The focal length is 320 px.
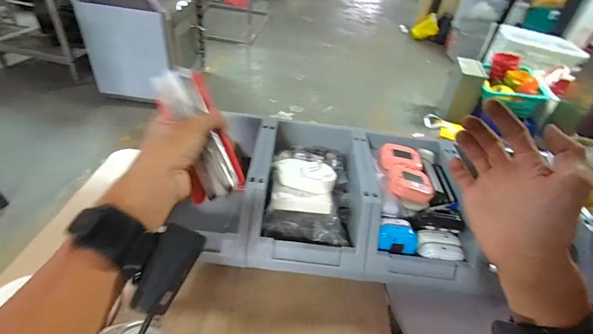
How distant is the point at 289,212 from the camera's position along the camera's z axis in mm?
453

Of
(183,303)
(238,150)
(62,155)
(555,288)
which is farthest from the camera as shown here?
(62,155)

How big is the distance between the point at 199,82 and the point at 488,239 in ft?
1.092

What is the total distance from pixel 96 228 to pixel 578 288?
0.371 meters

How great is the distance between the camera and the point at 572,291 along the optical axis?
251 mm

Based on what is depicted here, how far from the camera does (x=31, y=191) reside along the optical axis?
4.737 ft

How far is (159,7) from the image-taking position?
5.700 ft

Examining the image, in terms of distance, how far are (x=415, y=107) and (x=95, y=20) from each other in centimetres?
224.5

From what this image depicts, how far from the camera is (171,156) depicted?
0.965ft

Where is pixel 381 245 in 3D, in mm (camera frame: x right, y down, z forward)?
(116, 107, 439)

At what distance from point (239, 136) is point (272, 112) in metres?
1.561

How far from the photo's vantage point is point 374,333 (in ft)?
1.320

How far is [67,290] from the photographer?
217mm

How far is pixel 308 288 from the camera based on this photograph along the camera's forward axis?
43.0 cm

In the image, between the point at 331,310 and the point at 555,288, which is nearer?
the point at 555,288

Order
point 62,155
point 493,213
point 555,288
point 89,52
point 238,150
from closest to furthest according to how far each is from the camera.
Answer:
point 555,288 < point 493,213 < point 238,150 < point 62,155 < point 89,52

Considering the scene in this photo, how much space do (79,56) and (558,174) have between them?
258.7cm

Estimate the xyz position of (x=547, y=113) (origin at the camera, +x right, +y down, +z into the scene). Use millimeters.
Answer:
(1608, -341, 2061)

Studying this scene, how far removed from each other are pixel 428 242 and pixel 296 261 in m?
0.187

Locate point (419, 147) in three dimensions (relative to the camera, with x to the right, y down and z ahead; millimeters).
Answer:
(218, -34, 573)

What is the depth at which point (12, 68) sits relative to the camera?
216.6 centimetres

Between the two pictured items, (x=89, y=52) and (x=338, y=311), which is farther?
(x=89, y=52)

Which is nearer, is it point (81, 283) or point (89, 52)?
point (81, 283)
